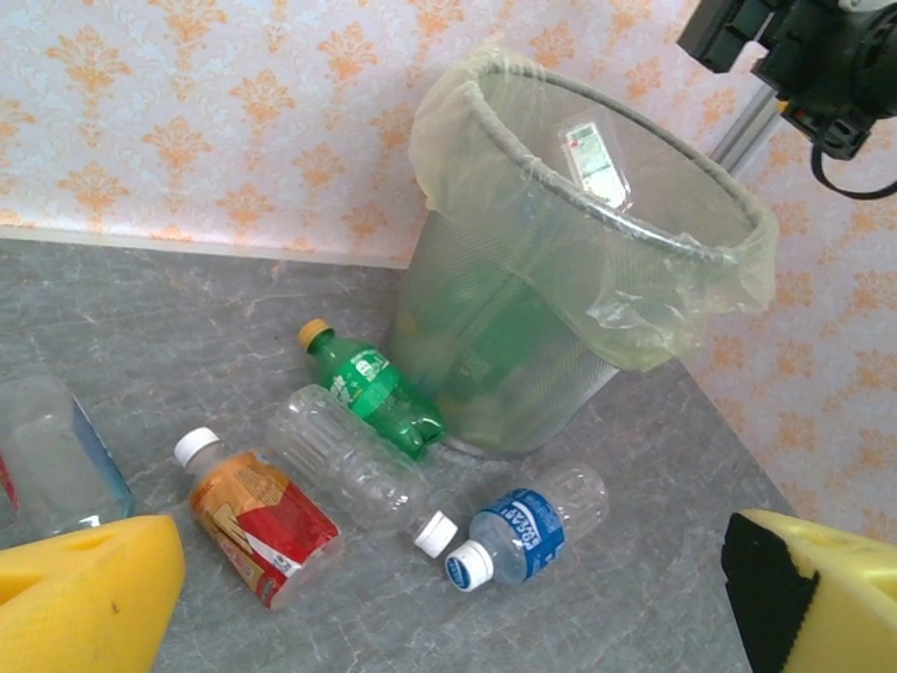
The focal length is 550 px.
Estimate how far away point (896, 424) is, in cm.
62.4
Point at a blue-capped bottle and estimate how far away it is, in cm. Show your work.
Position in the image: (519, 533)
Edges: (504, 496), (549, 564)
Apparent size = sqrt((549 - 504)^2 + (564 - 496)^2) = 82 px
Real size ≈ 6.1 cm
Distance = focal length * real size / apparent size = 550 * 6.1 / 82 = 40.9 cm
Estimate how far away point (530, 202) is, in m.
0.35
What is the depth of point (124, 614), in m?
0.08
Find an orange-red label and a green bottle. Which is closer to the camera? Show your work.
Orange-red label: pixel (262, 522), depth ≈ 35.1 cm
Green bottle: pixel (362, 379), depth ≈ 47.1 cm
Compare the depths: 35.1 < 47.1
Answer: orange-red label
